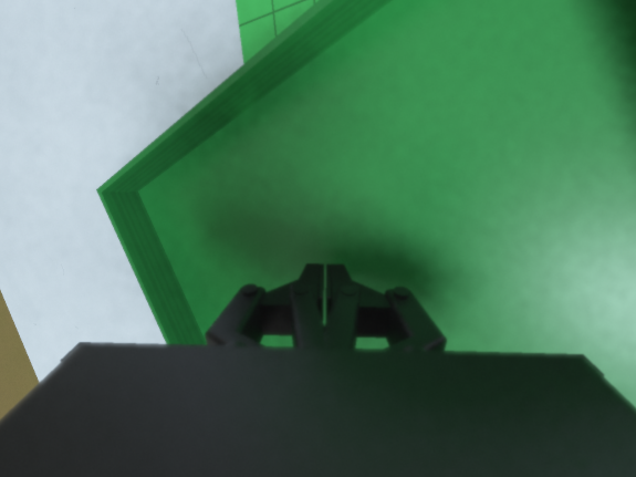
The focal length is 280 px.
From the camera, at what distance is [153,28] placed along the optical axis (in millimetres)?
133

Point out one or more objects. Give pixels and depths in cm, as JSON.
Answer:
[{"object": "tray", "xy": [435, 170], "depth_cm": 9.4}]

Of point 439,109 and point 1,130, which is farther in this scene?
point 1,130

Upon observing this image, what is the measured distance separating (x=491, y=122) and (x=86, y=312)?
0.256 metres

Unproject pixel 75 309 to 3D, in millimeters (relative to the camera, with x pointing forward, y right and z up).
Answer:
(201, -174, -51)

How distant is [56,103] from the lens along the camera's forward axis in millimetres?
168

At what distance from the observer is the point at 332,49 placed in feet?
0.328

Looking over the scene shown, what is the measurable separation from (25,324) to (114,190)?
0.655 ft

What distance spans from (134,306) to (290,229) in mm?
126

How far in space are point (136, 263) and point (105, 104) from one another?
0.091m

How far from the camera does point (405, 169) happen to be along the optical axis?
0.321 feet

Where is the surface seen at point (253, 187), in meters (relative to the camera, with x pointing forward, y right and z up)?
(0.122, -0.028, 0.022)

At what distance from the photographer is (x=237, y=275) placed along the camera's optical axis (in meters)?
0.133

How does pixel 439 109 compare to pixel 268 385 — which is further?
pixel 439 109

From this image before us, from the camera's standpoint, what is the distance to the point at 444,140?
0.092 metres

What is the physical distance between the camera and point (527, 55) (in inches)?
3.19

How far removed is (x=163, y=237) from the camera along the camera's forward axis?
0.147 meters
